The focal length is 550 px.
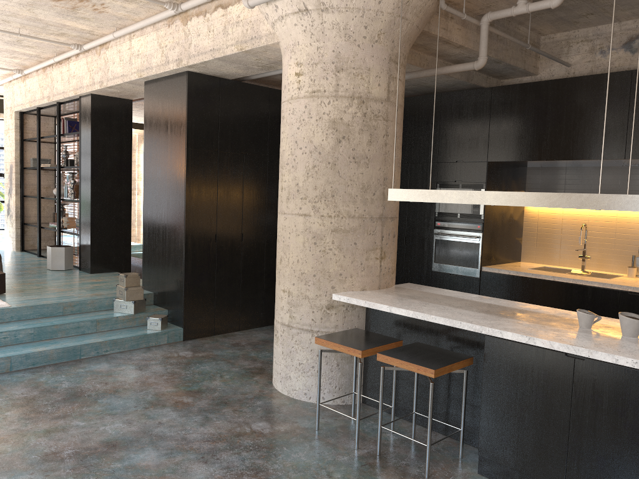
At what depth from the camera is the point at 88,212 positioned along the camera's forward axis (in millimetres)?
7969

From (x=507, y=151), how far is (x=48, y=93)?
23.0 ft

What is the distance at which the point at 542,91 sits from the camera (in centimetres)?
589

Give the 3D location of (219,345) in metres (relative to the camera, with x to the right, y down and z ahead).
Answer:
(-1.12, 1.19, 6.20)

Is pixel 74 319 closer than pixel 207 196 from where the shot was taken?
Yes

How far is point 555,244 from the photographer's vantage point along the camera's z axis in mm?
6851

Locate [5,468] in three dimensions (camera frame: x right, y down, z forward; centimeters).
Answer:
(-191, 139, 336)

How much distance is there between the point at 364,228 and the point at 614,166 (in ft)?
11.9

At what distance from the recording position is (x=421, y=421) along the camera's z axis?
420 cm

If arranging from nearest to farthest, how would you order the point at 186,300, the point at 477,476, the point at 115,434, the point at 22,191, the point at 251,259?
the point at 477,476 < the point at 115,434 < the point at 186,300 < the point at 251,259 < the point at 22,191

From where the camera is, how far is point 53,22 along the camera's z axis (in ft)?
21.7

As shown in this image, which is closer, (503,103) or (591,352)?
(591,352)

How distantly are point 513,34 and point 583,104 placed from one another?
4.53ft

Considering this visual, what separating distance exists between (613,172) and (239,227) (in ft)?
14.4

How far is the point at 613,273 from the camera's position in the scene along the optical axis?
6323mm

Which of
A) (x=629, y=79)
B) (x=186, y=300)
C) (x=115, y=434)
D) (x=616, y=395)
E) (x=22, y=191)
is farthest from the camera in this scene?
(x=22, y=191)

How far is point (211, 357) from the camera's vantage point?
5749 millimetres

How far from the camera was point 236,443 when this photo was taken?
3.80 metres

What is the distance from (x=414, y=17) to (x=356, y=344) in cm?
265

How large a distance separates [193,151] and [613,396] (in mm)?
4769

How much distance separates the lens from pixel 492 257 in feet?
21.8

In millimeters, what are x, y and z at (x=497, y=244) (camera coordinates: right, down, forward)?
(2150, 64, 6702)

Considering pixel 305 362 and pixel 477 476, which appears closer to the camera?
pixel 477 476
